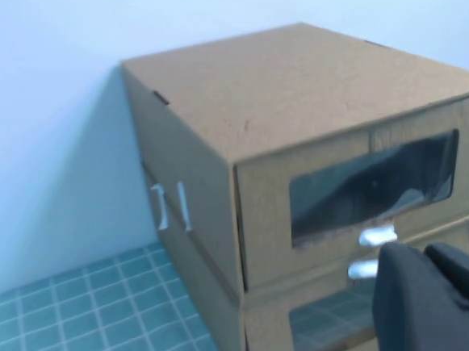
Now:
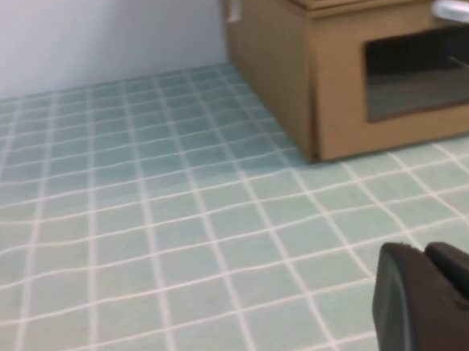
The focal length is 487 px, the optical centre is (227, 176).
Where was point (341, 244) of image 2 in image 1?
out of view
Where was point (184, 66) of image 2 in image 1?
[115, 252]
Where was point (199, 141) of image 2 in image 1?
out of view
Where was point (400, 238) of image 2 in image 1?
out of view
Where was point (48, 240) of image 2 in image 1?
out of view
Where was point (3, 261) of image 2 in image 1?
out of view
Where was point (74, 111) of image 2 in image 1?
[5, 337]
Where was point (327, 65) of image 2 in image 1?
[259, 336]
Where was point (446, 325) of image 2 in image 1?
on the gripper
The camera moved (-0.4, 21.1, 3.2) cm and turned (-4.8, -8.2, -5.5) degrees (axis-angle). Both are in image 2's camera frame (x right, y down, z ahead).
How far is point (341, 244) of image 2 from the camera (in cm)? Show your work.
Same point in image 1: out of view, so can't triangulate
Depth by eye ≈ 37.7 cm
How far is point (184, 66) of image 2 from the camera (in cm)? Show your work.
Same point in image 1: (115, 252)
Lens distortion: small
Corrected for the turn = (115, 252) rotated by (4.8, 8.2, 5.5) degrees = (183, 202)
Disparity in y = 202 - 66 = 136 px
Pixels from centre = 202 - 176 = 26 px
Depth = (focal length · move down - pixels from centre · move ahead) / disparity = (487 · 21.1 - 26 · 3.2) / 136 = (10275.7 - 83.2) / 136 = 10192.5 / 136 = 74.9 cm
